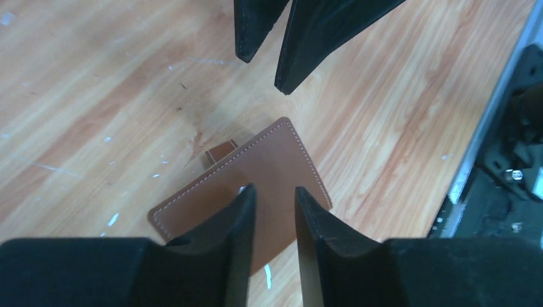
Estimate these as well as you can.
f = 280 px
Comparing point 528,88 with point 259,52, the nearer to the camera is point 259,52.
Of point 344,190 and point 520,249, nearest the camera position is point 520,249.
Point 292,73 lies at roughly 13 centimeters from the camera.
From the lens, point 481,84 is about 31 centimeters away.
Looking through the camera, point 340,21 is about 12 centimeters away.
